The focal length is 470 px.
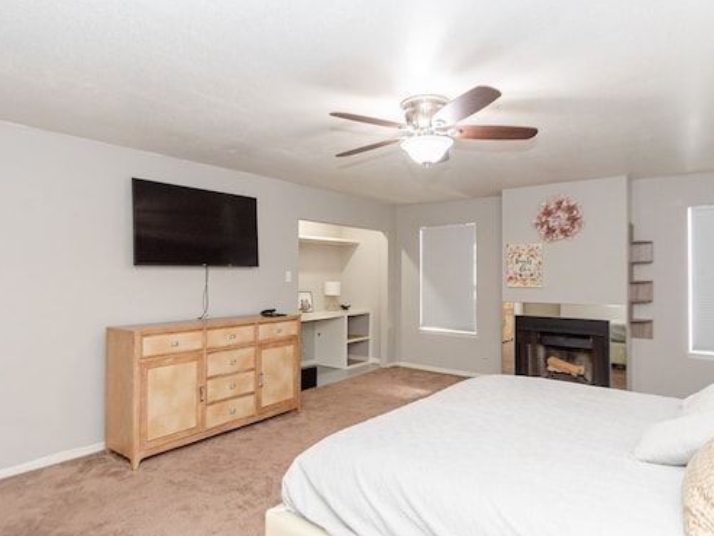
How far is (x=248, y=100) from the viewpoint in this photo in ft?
8.91

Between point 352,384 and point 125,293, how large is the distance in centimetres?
280

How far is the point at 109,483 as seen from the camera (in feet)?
10.1

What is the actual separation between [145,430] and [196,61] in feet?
8.24

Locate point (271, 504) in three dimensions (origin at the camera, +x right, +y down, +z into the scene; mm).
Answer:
(-495, 1377, 2763)

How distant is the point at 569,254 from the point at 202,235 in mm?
3708

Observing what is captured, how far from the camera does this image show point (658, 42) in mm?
1962

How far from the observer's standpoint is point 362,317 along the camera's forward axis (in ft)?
22.4

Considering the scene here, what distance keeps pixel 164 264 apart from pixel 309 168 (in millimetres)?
1539

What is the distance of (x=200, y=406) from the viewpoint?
3.68 meters

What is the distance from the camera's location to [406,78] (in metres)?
2.35

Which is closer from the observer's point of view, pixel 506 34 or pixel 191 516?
pixel 506 34

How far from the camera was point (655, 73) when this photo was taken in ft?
7.43

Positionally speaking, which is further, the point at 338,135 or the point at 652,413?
the point at 338,135

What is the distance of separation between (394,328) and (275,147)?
3.75 meters

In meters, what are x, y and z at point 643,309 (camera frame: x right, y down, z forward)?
(3.00, 0.43, 4.78)

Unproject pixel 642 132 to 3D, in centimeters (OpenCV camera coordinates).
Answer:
(202, -96, 322)

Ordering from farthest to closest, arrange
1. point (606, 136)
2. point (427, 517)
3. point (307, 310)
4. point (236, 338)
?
point (307, 310) > point (236, 338) > point (606, 136) > point (427, 517)

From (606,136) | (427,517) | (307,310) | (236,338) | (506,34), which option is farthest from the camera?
(307,310)

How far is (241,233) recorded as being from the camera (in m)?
4.51

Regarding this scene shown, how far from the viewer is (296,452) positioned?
11.6 ft

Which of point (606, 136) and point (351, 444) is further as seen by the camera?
point (606, 136)

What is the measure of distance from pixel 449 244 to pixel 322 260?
1.85 m
